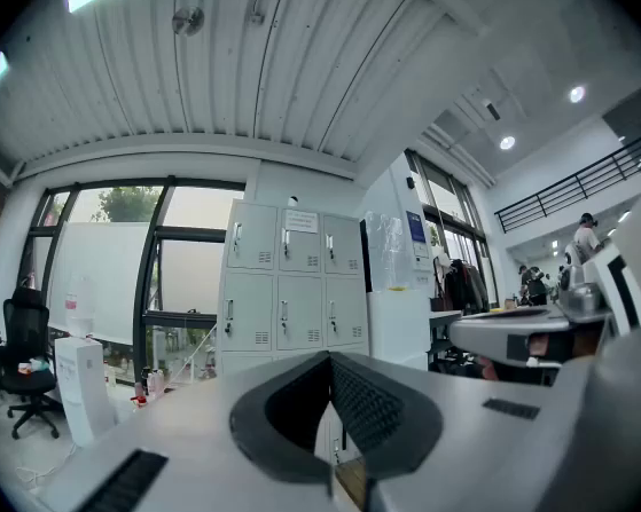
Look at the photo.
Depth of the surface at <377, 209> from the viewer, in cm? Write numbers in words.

Two hundred nine centimetres

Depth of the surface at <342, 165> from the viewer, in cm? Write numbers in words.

One hundred ninety-five centimetres

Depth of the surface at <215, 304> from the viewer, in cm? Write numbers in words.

One hundred fifty-three centimetres

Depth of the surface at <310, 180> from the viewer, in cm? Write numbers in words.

One hundred eighty-eight centimetres

